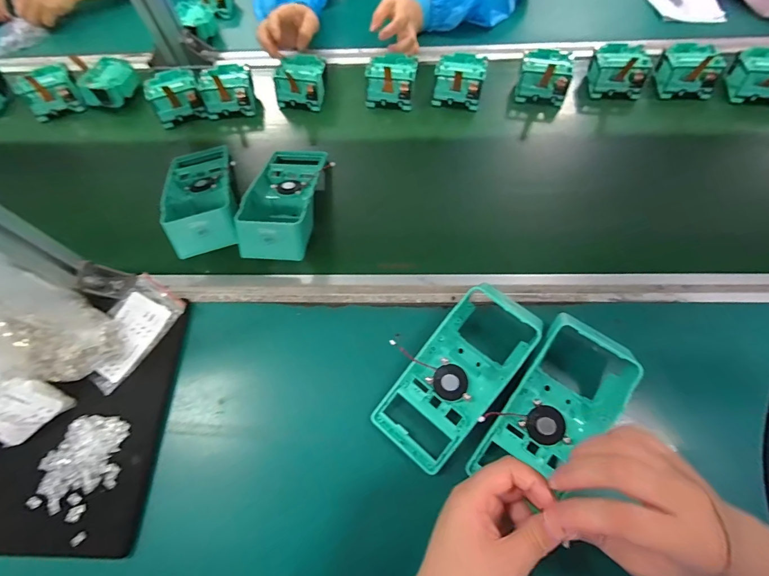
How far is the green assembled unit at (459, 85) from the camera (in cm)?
56.0
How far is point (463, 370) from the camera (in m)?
0.33
